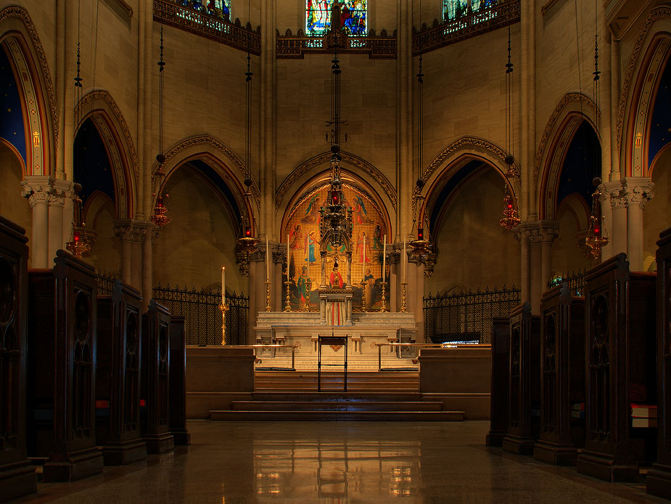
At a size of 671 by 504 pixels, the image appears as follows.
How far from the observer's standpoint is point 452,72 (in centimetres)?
2075

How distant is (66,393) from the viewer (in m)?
4.92

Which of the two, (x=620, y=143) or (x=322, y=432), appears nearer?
(x=322, y=432)

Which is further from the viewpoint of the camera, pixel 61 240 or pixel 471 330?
pixel 471 330

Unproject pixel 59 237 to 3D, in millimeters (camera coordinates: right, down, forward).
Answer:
(-5142, -264, 15127)

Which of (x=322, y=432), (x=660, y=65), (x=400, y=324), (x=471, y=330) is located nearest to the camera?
(x=322, y=432)

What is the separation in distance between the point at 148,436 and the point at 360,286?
593 inches

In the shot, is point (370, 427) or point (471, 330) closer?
point (370, 427)

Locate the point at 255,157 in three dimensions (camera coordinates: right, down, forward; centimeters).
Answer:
(-210, -249, 2131)

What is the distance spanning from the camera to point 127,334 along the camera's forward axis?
20.8 ft

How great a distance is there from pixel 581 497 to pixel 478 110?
16735 millimetres

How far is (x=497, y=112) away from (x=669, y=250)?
1584 centimetres

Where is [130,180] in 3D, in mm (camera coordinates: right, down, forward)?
(-4783, -1665, 18893)

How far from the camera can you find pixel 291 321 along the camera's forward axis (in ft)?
59.5

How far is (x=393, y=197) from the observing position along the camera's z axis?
21109 mm

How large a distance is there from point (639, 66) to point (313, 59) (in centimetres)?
947

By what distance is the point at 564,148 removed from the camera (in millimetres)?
18420

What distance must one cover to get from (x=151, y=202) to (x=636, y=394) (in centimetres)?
1564

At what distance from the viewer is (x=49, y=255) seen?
15.0 metres

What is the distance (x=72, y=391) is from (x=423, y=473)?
232 centimetres

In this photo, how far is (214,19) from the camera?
2083 centimetres

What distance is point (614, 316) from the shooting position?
4917mm

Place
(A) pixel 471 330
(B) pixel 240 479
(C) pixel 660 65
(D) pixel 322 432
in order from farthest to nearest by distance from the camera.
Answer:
(A) pixel 471 330 → (C) pixel 660 65 → (D) pixel 322 432 → (B) pixel 240 479
